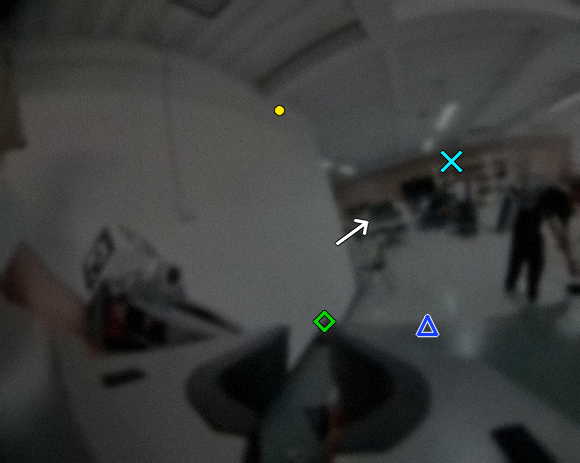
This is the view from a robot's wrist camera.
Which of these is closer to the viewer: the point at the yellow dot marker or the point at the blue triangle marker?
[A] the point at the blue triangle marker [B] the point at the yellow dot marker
A
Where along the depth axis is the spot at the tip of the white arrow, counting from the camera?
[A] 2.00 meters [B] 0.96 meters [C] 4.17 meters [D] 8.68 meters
C
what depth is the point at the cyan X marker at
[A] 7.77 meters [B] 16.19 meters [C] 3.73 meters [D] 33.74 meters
C
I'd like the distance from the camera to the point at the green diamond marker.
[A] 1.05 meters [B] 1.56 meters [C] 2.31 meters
B
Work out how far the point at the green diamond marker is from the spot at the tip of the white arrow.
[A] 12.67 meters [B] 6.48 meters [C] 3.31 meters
C
